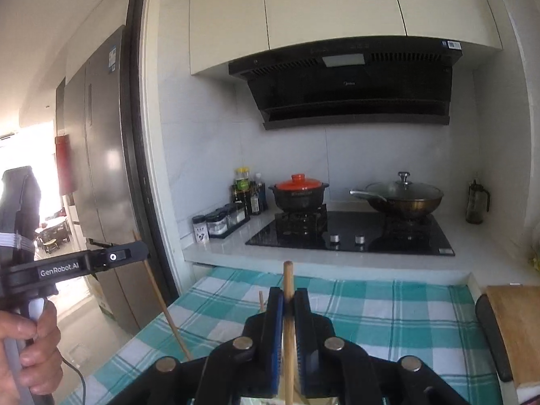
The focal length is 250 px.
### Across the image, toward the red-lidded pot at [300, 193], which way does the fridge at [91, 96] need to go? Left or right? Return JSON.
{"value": "right"}

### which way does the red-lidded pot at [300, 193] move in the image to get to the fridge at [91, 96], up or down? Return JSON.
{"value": "up"}

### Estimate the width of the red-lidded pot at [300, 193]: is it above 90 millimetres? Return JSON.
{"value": true}

